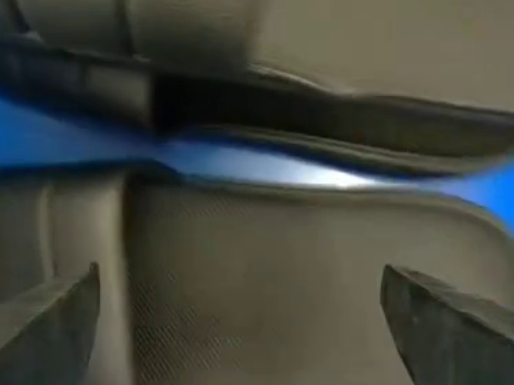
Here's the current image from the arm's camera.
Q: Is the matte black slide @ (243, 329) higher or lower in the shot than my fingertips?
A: Lower
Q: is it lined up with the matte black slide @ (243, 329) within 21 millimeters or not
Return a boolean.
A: False
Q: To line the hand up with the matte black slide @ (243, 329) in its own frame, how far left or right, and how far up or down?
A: 0.006 meters to the right, 0.052 meters down
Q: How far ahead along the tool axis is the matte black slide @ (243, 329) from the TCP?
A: 0.053 meters
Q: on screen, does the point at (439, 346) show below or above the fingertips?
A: Below
